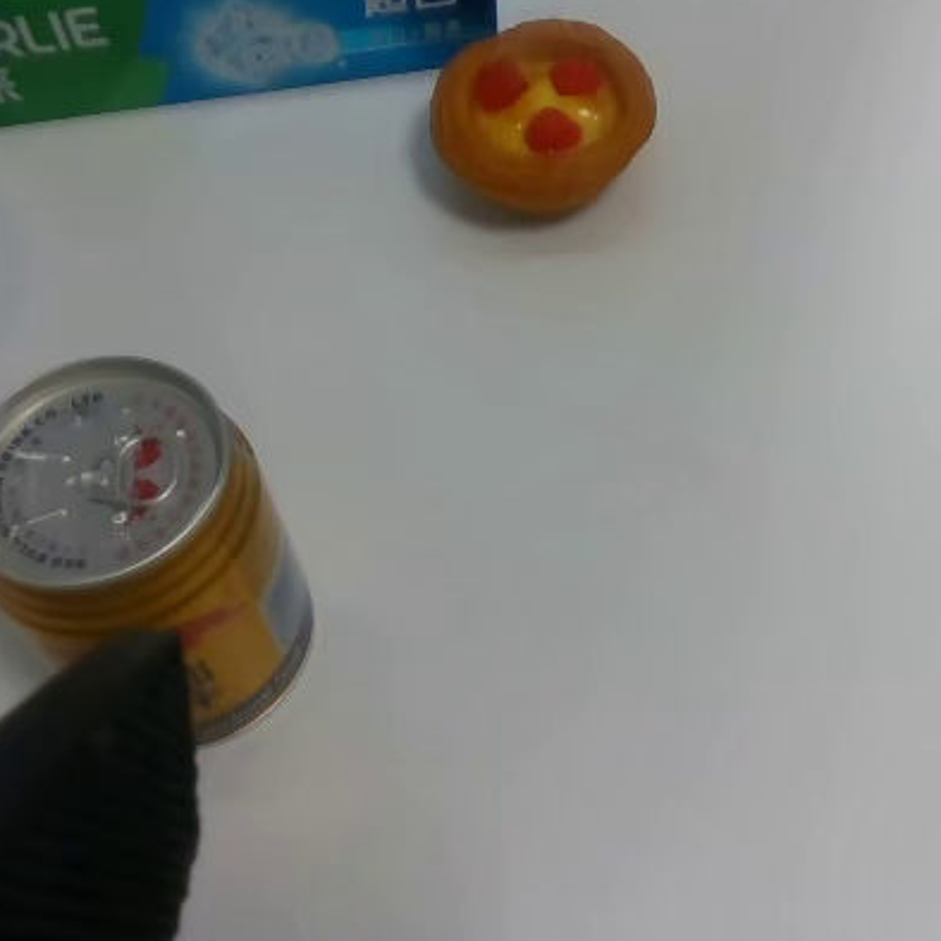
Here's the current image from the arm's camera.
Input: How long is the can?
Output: I'd say 100 millimeters.
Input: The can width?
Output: I'd say 63 millimeters.
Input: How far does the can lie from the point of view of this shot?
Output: Its depth is about 319 millimeters.
